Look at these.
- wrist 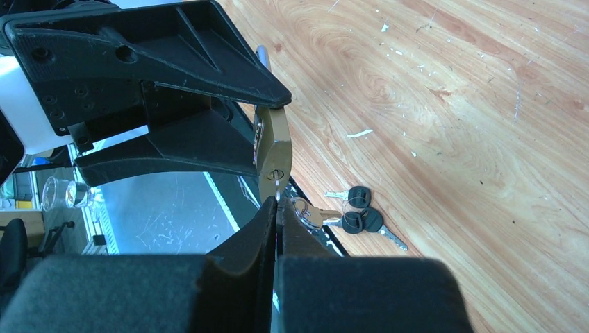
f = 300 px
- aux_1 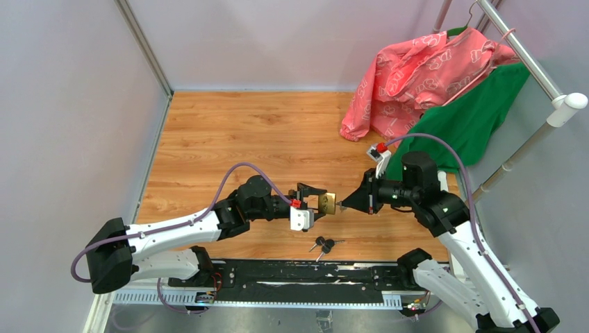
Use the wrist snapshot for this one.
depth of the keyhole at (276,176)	16.5cm.
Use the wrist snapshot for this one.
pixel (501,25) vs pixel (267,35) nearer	Pixel (501,25).
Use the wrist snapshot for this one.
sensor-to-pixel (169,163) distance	19.7cm.
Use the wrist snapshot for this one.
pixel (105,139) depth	20.7cm.
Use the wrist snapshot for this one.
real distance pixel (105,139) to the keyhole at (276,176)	13.0cm.
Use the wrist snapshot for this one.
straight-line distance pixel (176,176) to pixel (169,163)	42.4cm.
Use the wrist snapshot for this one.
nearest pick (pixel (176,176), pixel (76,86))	Pixel (76,86).
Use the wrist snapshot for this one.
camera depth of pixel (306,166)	41.6cm.
